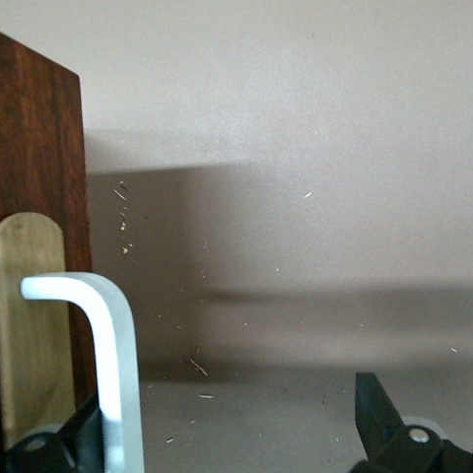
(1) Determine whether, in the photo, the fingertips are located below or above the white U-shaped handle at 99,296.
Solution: below
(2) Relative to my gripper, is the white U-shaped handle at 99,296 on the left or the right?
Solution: left
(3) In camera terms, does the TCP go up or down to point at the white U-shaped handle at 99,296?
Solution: up
